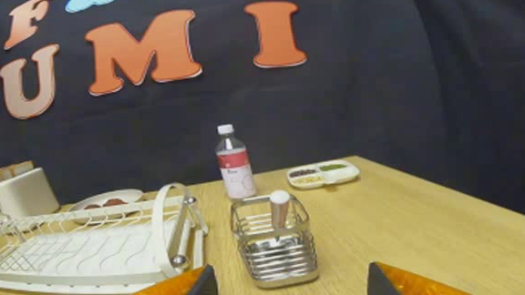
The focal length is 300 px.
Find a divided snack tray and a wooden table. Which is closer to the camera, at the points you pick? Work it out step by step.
Divided snack tray: at (321, 172), depth ≈ 67.8 cm
Wooden table: at (437, 229), depth ≈ 37.9 cm
Depths: 37.9 < 67.8
Answer: wooden table
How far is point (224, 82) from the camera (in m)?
0.764
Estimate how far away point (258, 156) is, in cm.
83.2
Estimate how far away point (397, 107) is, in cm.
85.3
